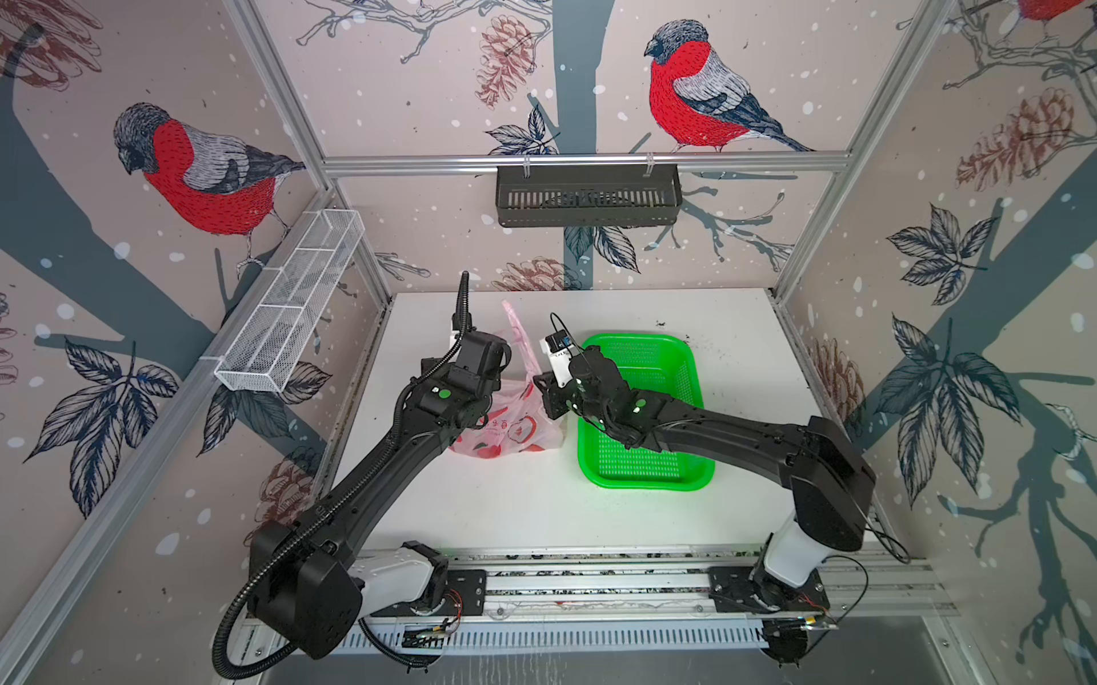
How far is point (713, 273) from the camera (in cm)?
124.8
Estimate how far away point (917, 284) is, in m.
0.777
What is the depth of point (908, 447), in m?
0.812
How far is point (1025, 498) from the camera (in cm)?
59.7
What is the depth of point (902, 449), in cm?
82.7
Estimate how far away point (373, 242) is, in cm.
115.2
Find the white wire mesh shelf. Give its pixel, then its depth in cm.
(289, 298), 81.0 cm
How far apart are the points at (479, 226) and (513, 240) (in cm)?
9.8
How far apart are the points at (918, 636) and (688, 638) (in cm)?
39.9
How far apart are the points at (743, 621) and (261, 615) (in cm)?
71.8
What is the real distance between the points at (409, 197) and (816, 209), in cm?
104.2
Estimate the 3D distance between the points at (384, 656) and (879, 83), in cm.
141.8
